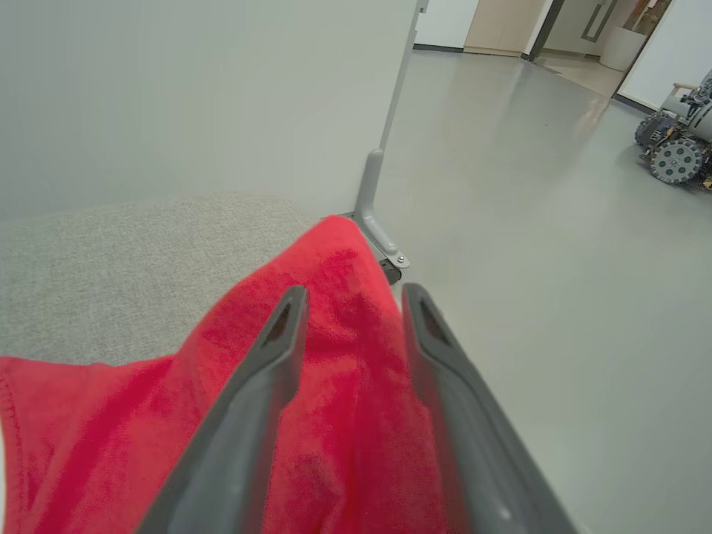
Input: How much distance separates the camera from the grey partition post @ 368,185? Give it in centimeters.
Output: 84.6 centimeters.
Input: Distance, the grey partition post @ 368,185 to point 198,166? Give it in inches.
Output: Approximately 15.3 inches.
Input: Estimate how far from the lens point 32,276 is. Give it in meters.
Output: Its depth is about 0.231 meters.
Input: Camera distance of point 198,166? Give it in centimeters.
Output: I'd estimate 58.3 centimeters.
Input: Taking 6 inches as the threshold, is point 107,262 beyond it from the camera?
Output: yes
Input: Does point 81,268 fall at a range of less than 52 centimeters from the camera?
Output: yes
